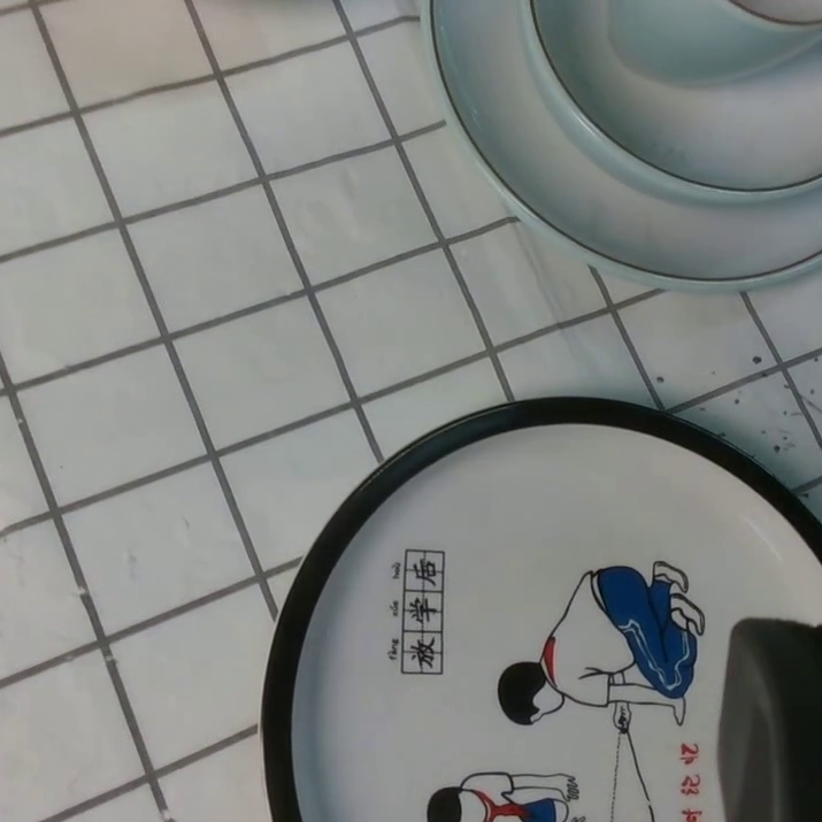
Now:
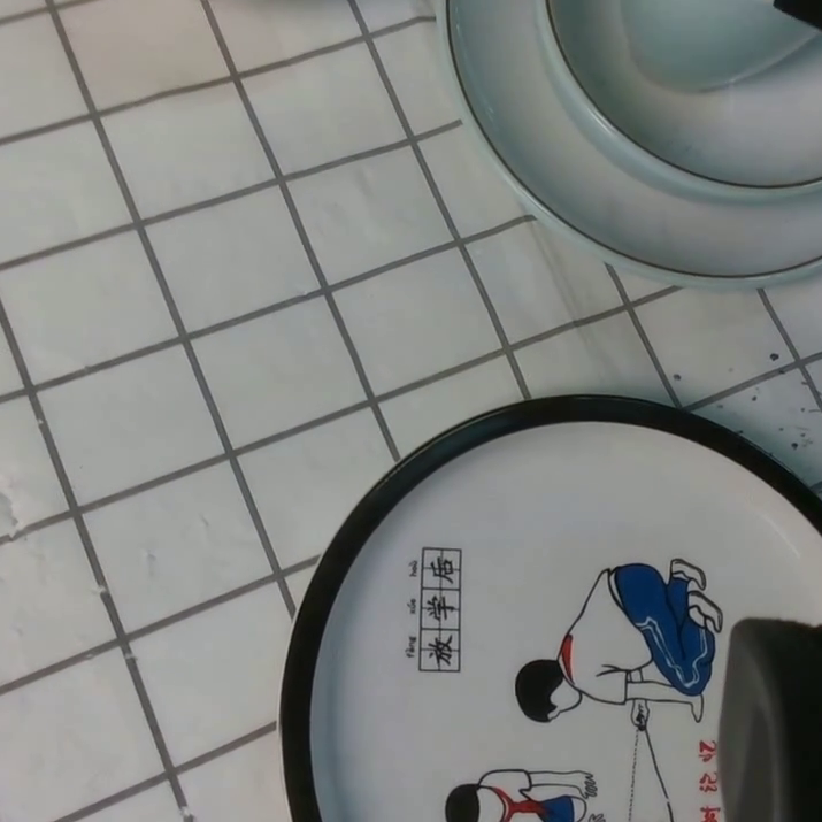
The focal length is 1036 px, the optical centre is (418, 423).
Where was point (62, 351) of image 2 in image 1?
[43, 350]
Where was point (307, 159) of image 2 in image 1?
[290, 158]
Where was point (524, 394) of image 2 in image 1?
[508, 396]
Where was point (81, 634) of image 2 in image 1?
[60, 636]
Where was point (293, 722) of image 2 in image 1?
[275, 726]
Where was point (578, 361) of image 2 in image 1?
[562, 363]
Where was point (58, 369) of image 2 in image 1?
[38, 369]
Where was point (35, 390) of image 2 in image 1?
[15, 389]
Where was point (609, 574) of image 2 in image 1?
[592, 576]
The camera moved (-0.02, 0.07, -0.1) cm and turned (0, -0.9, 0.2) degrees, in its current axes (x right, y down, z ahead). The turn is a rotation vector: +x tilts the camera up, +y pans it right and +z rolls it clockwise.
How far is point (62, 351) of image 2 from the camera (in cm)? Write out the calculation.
Match in image 1: (43, 350)
Lens distortion: small
Without the rotation = (43, 350) rotated by (0, 0.9, -0.2) degrees = (61, 352)
Shift in x = 61 − 62 = -1 px, too small to triangulate
Depth ≈ 31.4 cm
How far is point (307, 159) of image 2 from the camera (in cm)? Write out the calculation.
Match in image 1: (290, 158)
Lens distortion: small
Without the rotation = (290, 158) rotated by (0, 0.9, -0.2) degrees = (306, 159)
Shift in x = 306 − 307 = -1 px, too small to triangulate
Depth ≈ 34.2 cm
